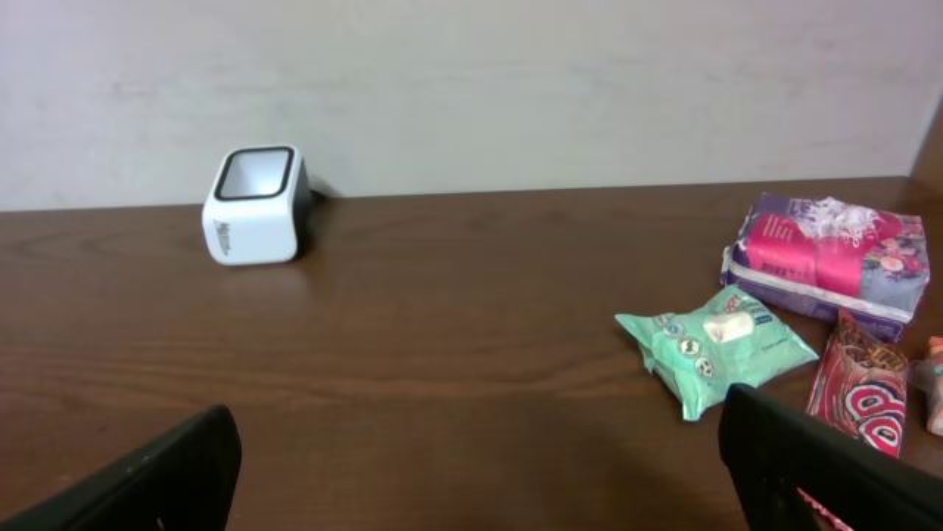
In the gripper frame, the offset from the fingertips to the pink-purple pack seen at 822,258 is 27 cm right, 7 cm down and 26 cm forward.
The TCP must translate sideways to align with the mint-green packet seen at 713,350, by 16 cm right.
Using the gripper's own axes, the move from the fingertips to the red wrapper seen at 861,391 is 24 cm right, 12 cm down and 16 cm forward.
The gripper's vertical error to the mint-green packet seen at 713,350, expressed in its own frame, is 11 cm down.
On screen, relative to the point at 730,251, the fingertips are lower.
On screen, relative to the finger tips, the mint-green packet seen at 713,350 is higher.
